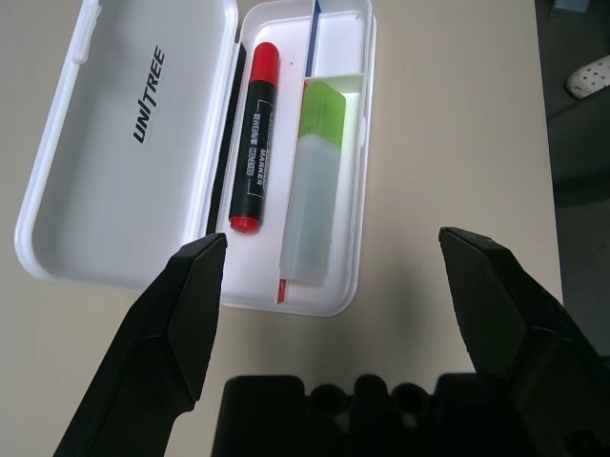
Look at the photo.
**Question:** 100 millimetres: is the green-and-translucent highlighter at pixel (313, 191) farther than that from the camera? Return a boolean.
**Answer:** True

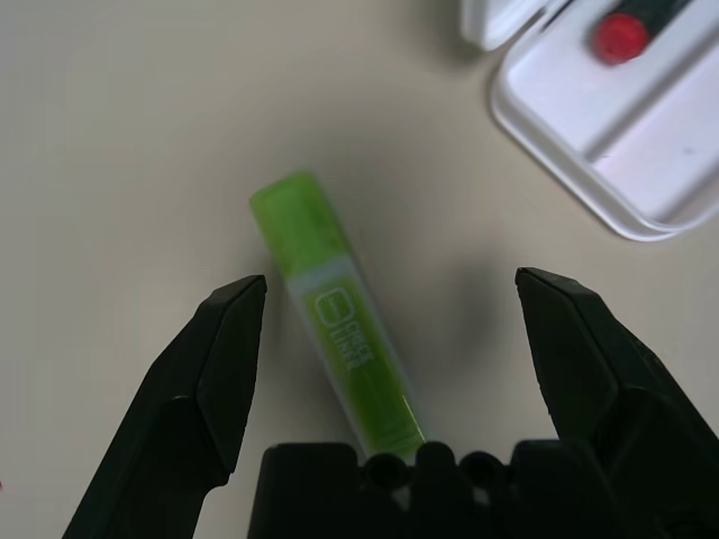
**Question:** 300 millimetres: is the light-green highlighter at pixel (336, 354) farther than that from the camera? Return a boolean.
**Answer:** False

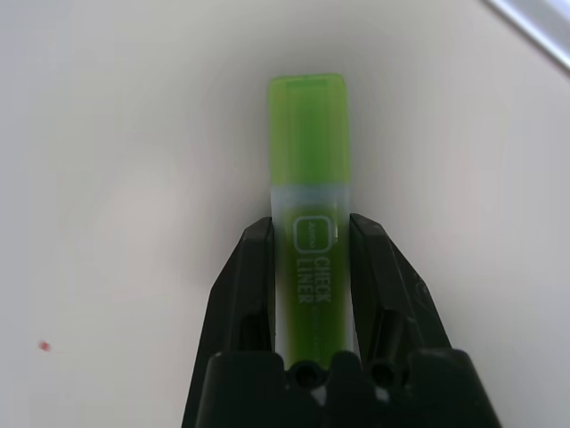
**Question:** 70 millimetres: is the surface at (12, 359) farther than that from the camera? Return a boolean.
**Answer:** True

